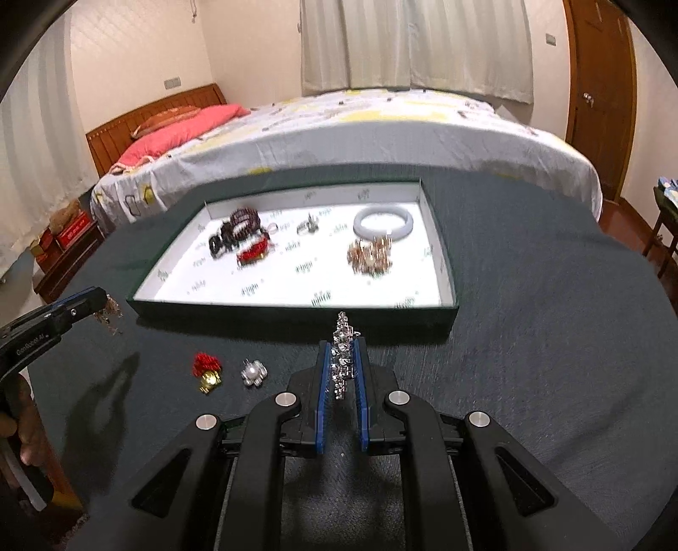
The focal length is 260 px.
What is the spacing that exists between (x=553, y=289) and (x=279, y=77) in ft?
7.311

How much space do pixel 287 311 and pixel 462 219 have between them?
9.75 inches

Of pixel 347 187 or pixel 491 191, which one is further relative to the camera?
pixel 491 191

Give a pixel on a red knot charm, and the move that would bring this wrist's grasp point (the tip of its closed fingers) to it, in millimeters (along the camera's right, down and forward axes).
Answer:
(253,253), offset (-98, -70, 143)

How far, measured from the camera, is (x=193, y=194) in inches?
22.32

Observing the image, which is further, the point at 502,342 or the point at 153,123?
the point at 153,123

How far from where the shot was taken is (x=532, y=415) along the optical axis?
124 mm

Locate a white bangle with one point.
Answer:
(384, 223)

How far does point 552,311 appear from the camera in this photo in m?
0.178

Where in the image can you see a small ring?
(308, 227)

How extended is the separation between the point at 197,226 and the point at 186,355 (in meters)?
0.225

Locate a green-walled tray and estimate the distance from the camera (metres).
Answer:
[297,312], 0.181 metres

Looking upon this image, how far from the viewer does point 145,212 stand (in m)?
0.787

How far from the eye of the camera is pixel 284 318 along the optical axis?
18.9 cm

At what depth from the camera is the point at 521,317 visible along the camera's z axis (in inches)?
7.16

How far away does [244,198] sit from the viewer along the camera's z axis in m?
0.349

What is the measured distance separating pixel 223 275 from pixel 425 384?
232mm

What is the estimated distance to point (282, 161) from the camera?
0.563 m

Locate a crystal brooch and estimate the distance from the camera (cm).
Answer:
(342, 352), 12.5 cm

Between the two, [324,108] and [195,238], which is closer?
[195,238]

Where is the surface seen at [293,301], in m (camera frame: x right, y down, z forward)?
(-0.044, 0.015, 0.229)

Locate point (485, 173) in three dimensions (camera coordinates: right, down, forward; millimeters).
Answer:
(285, -221, 428)

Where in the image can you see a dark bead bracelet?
(235, 231)
